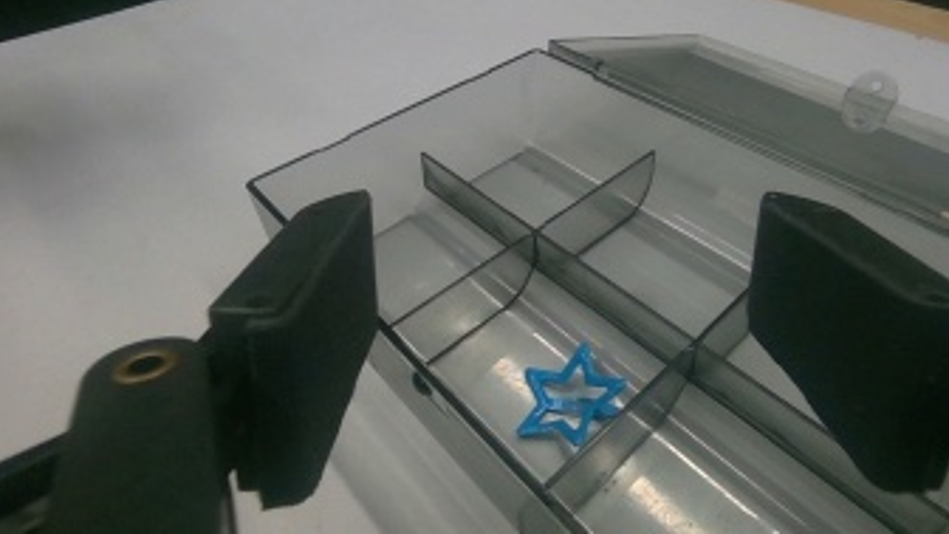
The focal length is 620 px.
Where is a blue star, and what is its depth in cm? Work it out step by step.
Pixel: (591, 411)
Endpoints: (567, 435), (581, 345)
Apparent size = √((581 - 567)² + (435 - 345)²) = 91 px
Physical size ≈ 2.5 cm
Distance from the camera = focal length · physical size / apparent size = 620 · 2.5 / 91 = 17.0 cm
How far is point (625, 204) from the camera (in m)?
0.224
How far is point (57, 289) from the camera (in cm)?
21.9
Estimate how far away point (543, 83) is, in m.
0.249
